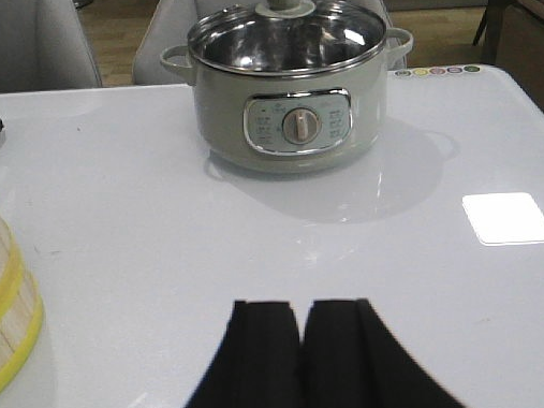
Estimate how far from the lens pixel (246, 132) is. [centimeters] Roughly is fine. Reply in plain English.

Relative to the camera, pixel (246, 132) sits at a depth of 58 centimeters.

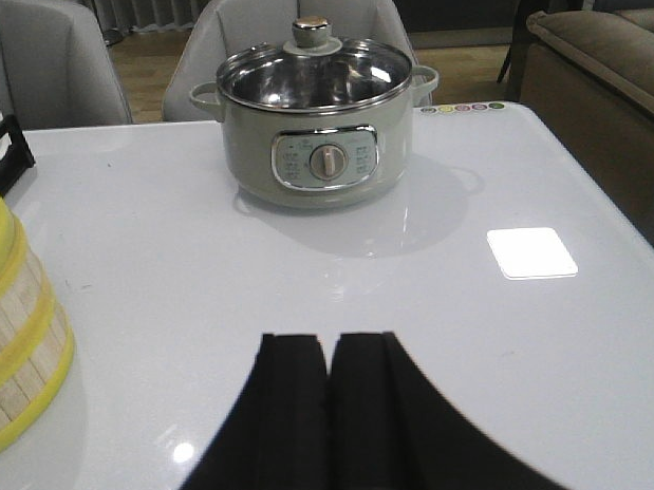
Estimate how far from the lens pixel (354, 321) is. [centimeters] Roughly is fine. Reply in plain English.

Relative to the camera, pixel (354, 321) sits at a depth of 49 centimeters.

